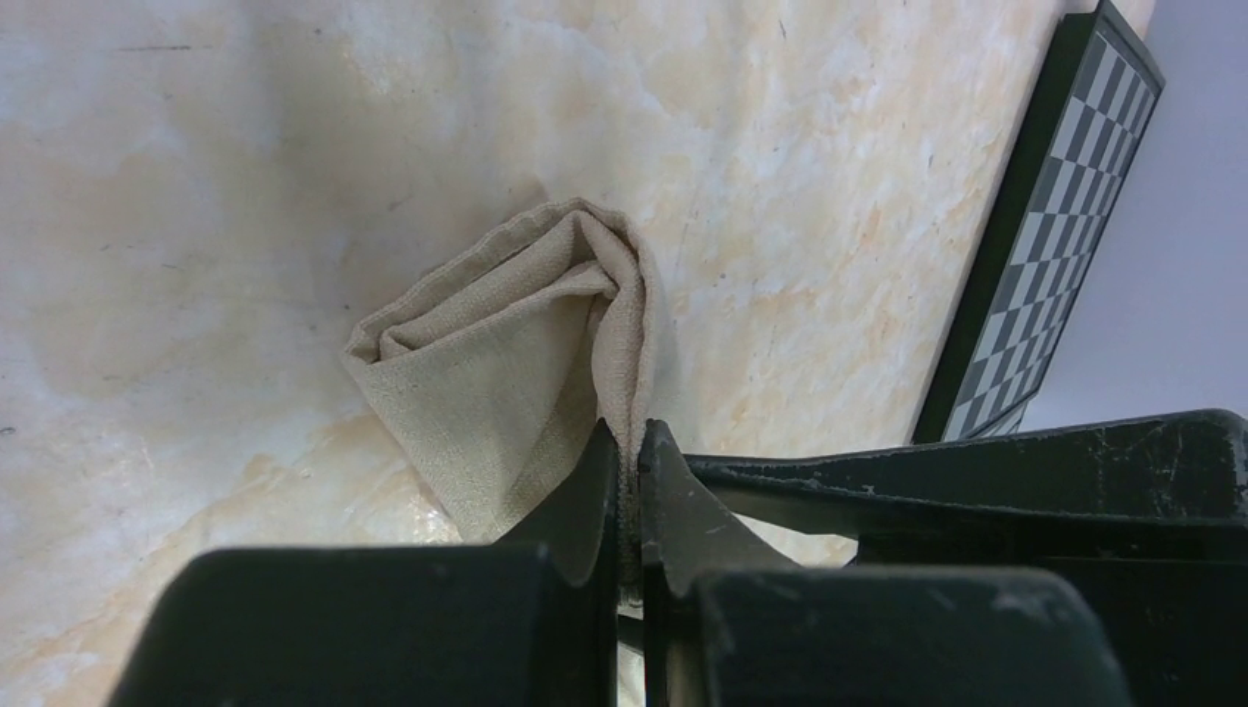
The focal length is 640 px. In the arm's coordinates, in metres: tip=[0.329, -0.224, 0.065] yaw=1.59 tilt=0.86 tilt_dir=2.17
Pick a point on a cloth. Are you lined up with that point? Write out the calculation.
Cloth: pixel (521, 346)
Where the gripper would land if lowered straight down: (580, 406)
Error right in the image ≈ -0.012 m
Error up in the image ≈ 0.018 m
Image right, in the arm's axes = (cos(yaw), sin(yaw)) = (cos(1.59), sin(1.59)) = (-0.019, 1.000)
Image up, in the arm's axes = (-sin(yaw), cos(yaw)) = (-1.000, -0.019)
Move = error right * image right + error up * image up = -0.012 * (-0.019, 1.000) + 0.018 * (-1.000, -0.019) = (-0.018, -0.012) m
New position = tip + move = (0.329, -0.224) + (-0.018, -0.012) = (0.311, -0.236) m
Distance to move = sqrt((-0.018)^2 + (-0.012)^2) = 0.022 m
Lined up (within 0.02 m)? 0.022 >= 0.02, so no
